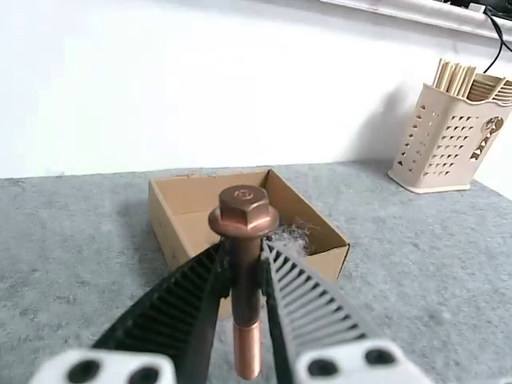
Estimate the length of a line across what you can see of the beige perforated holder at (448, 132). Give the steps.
Real size ≈ 15.2 cm
Edges: (429, 192), (466, 100)
Apparent size = √((466 - 429)² + (192 - 100)²) = 99 px
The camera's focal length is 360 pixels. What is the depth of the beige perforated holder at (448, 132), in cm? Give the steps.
Depth = focal length · real size / apparent size = 360 · 15.2 / 99 = 55.3 cm
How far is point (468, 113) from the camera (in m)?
0.539
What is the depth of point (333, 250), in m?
0.337
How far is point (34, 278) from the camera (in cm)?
30.7
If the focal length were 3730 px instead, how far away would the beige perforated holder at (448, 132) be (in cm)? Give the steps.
Depth = focal length · real size / apparent size = 3730 · 15.2 / 99 = 572.7 cm
